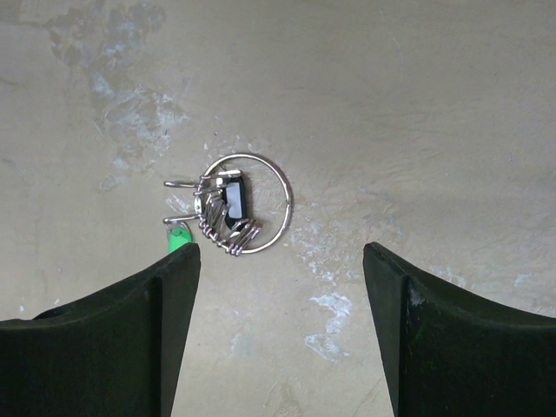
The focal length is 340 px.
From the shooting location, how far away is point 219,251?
0.985 ft

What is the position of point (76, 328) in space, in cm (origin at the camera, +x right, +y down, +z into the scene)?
(-3.8, 2.1, 6.1)

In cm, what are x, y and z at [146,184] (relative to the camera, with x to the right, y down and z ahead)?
(-12.6, -2.6, 31.2)

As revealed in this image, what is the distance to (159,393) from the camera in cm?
10.0

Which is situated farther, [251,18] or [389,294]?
[251,18]

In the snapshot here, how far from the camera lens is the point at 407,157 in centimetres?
24.7

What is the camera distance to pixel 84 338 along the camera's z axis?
64mm

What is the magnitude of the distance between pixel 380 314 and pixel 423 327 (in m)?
0.040

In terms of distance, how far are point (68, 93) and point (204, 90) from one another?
147 millimetres

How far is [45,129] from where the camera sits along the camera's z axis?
337 mm

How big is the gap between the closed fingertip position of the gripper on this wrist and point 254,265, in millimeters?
147

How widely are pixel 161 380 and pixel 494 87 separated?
0.256 metres

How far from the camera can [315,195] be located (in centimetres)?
27.0

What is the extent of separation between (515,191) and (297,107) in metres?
0.166

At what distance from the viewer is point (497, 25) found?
0.221 m

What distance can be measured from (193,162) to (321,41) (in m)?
0.143

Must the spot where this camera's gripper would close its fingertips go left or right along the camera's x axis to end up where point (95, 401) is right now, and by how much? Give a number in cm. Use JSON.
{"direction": "left", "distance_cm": 3.9}

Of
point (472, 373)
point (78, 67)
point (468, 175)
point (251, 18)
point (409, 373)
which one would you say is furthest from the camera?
point (78, 67)

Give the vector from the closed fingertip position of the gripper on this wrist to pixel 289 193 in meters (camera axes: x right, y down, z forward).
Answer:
(0.006, -0.032, 0.125)

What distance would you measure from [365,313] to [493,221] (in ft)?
0.379

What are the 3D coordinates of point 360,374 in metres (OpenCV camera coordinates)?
(0.063, 0.133, 0.279)

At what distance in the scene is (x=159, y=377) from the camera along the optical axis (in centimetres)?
10.0

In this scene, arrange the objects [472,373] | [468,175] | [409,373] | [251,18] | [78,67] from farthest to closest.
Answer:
[78,67] → [251,18] → [468,175] → [409,373] → [472,373]

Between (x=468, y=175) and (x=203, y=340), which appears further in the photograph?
(x=203, y=340)

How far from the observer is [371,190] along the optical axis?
10.13 inches

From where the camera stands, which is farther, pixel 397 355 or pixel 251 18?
pixel 251 18

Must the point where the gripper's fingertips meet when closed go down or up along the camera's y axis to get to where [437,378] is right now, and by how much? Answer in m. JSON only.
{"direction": "down", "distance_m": 0.023}
